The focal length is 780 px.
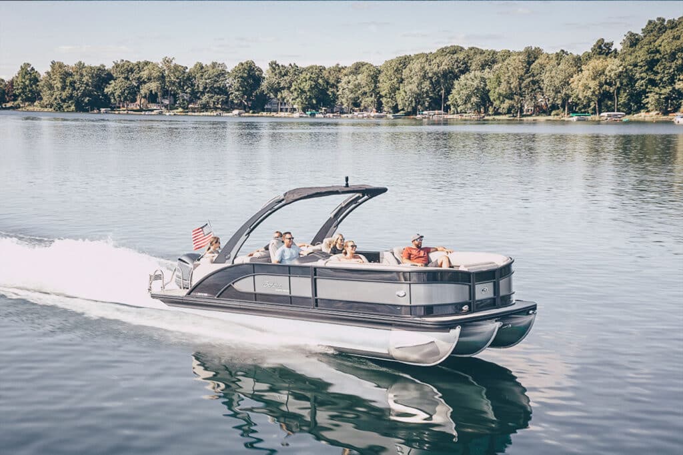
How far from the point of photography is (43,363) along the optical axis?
14727mm

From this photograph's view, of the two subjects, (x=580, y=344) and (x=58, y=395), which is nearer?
(x=58, y=395)

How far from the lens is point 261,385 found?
13.9 m

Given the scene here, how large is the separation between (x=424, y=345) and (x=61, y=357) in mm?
7000

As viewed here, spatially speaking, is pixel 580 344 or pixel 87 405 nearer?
pixel 87 405

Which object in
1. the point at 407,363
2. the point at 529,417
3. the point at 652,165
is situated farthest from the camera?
the point at 652,165

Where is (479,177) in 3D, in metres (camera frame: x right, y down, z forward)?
(8.65, -3.16, 49.00)

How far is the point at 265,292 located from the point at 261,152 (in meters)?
58.1

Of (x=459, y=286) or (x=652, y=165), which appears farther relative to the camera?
(x=652, y=165)

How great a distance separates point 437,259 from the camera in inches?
587

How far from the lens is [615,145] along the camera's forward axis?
253ft

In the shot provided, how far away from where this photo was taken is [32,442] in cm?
1126

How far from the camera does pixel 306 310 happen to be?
587 inches

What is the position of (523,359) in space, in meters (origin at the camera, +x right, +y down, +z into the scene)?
(3.55, 2.57, 15.23)

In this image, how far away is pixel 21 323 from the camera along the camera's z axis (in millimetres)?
17328

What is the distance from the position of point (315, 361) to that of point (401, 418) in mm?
2777

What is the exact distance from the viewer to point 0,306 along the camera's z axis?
61.0ft

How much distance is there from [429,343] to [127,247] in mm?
15093

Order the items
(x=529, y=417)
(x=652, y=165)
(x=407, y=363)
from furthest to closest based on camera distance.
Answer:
1. (x=652, y=165)
2. (x=407, y=363)
3. (x=529, y=417)

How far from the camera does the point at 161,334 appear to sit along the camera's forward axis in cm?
1661

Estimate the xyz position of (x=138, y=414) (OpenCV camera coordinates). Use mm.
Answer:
(-3219, 2965, 12359)

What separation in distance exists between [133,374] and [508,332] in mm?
6974

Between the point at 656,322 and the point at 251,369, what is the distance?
30.4 feet
